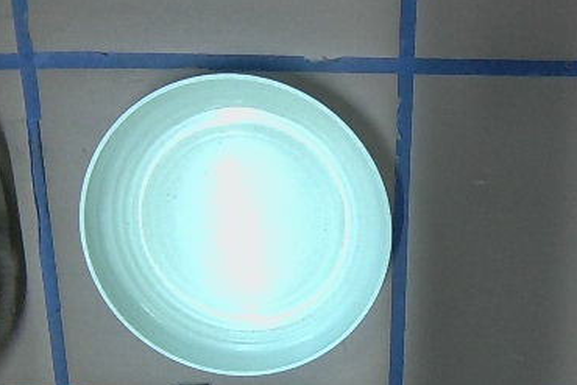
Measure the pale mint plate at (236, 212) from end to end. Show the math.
Real size: about 19.5 cm
Opposite edges: (80, 225), (390, 225)
Size in the image = 390 - 80 = 310 px
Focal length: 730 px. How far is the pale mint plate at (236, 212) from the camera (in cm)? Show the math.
Distance = focal length * real size / size in the image = 730 * 19.5 / 310 = 45.9 cm
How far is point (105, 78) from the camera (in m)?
0.458
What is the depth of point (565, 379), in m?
0.512
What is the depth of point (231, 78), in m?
0.435
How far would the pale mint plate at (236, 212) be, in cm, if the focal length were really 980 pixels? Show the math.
Distance = focal length * real size / size in the image = 980 * 19.5 / 310 = 61.6 cm
